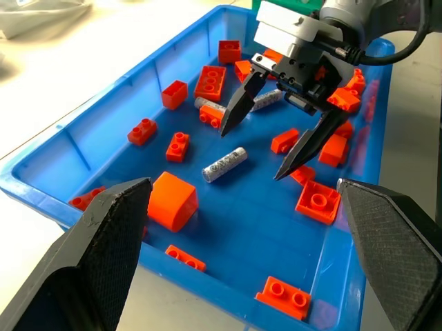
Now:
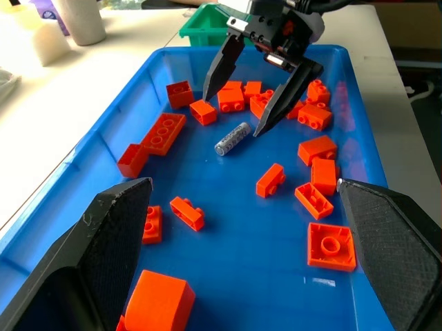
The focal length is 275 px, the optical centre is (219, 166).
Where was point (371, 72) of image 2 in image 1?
[414, 77]
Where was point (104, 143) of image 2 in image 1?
[156, 72]
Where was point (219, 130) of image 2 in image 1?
hidden
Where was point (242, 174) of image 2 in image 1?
[264, 130]
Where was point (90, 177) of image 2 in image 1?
[139, 95]
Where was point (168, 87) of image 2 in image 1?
[220, 42]
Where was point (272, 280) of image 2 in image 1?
[262, 213]
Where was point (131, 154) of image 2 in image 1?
[175, 88]
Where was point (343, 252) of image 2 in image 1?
[328, 209]
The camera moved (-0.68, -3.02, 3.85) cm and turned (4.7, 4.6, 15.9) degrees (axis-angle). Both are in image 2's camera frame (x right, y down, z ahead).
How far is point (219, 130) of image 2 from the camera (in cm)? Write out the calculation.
In image 1: hidden, so can't triangulate
Estimated depth ≈ 30.5 cm
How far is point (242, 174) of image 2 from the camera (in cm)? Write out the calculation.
In image 1: (264, 130)
Lens distortion: small
Without the rotation = (264, 130) rotated by (-4.7, -4.6, -15.9) degrees = (233, 145)
Parallax in y = 145 - 174 = -29 px
Pixels from centre = 145 - 166 = -21 px
Depth = (focal length * move down - pixels from centre * move ahead) / parallax = (275 * (-3.02) - (-21) * 3.85) / (-29) = (-830.5 - (-80.85)) / (-29) = -749.65 / (-29) = 25.8 cm
